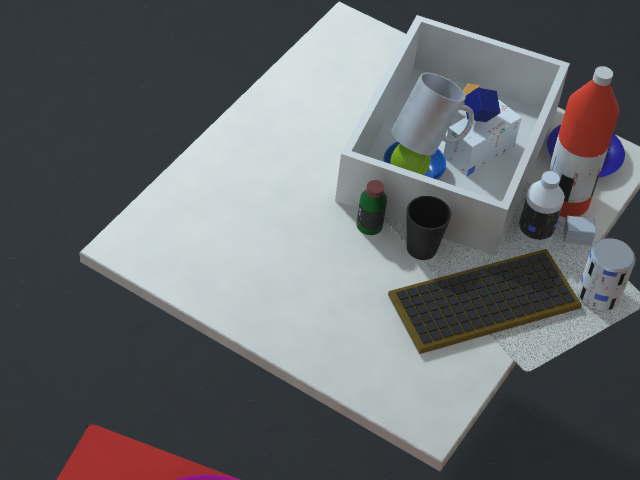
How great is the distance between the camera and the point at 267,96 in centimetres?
277.0

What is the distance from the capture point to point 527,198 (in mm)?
2525

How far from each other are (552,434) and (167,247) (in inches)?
49.91

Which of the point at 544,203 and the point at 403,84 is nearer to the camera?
the point at 544,203

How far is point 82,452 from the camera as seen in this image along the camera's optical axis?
1653 mm

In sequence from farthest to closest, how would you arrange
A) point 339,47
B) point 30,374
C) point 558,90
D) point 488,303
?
point 30,374 > point 339,47 > point 558,90 > point 488,303

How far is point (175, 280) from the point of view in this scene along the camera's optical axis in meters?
2.466

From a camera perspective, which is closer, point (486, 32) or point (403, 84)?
point (403, 84)

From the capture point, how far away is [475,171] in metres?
2.678

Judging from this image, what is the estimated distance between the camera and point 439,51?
9.160 ft

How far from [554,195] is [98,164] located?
1.658 m

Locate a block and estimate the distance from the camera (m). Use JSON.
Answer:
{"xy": [579, 230], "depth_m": 2.560}

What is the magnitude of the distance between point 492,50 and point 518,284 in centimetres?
49.5

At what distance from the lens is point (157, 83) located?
4049mm

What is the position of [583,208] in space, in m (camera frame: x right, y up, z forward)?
(0.469, 0.056, 2.618)

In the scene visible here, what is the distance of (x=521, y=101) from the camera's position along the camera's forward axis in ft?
9.197

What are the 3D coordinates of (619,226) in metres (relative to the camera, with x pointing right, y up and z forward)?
(0.780, 0.035, 3.835)

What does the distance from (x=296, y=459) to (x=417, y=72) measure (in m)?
0.967
